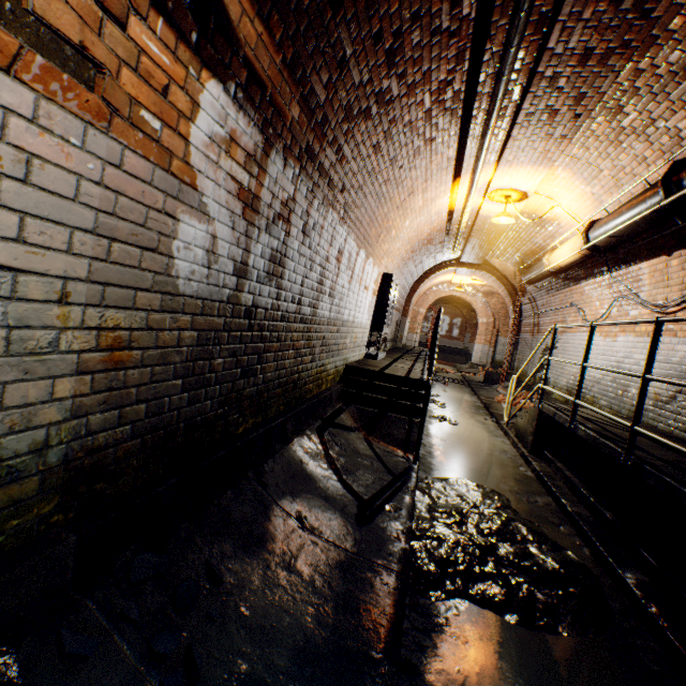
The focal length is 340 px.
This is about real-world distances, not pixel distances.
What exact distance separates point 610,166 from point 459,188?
242 cm

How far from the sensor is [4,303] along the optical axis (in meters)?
1.09

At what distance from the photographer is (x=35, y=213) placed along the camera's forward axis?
3.69 feet

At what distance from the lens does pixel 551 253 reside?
24.4ft

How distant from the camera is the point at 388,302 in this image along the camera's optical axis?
24.7 feet

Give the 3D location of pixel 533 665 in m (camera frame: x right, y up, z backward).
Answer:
(1.08, -1.84, -1.96)

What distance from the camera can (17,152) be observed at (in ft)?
3.43

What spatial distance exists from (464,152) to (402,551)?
5.59 m

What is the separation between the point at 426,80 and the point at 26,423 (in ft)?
14.1

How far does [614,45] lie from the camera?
3.25 metres

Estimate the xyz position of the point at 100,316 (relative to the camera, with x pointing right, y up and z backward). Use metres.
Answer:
(-1.00, 0.11, -1.41)

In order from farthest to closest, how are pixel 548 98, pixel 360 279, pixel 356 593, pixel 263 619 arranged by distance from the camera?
pixel 360 279 → pixel 548 98 → pixel 356 593 → pixel 263 619

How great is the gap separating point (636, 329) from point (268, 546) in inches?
258

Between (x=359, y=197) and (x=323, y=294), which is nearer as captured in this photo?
(x=323, y=294)

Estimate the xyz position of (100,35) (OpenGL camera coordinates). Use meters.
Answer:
(-0.84, 1.06, -1.19)

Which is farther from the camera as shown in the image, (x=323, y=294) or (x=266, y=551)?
(x=323, y=294)

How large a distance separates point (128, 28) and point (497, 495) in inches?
183

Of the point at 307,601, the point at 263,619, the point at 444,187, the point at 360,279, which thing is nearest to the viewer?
the point at 263,619

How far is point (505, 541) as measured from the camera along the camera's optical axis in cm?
300

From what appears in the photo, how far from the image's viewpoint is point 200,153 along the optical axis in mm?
1751

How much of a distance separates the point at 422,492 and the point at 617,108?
5.06m

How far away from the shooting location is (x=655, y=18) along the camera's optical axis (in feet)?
9.65

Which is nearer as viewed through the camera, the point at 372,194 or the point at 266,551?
the point at 266,551
